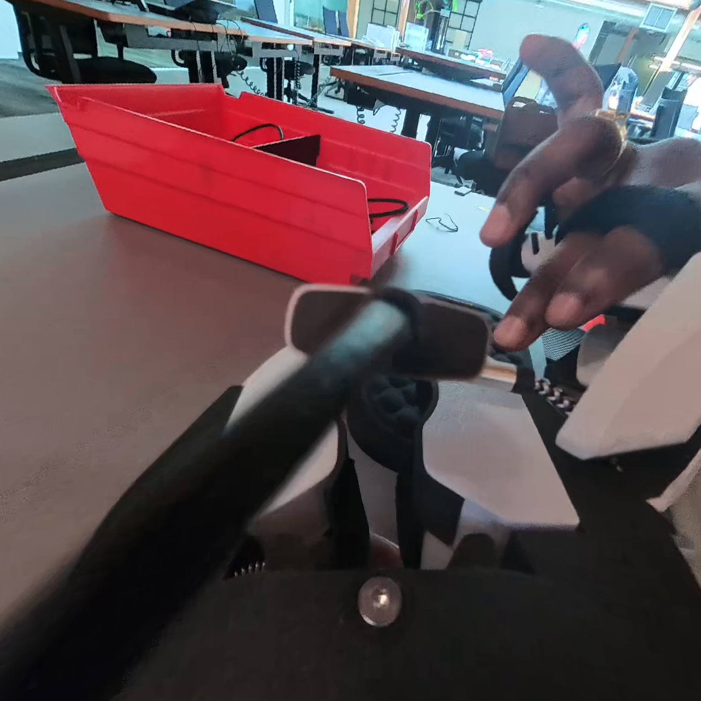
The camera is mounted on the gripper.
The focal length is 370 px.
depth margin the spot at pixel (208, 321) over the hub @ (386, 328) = 0.210 meters.
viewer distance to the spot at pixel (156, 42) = 2.070 meters.
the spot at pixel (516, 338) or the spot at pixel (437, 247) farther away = The spot at pixel (437, 247).
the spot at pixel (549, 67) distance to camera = 0.136 meters.
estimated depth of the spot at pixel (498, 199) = 0.111 meters.
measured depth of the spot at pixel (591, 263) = 0.098 meters.
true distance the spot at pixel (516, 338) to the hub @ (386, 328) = 0.060 meters.
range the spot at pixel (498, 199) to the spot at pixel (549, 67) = 0.074 meters.
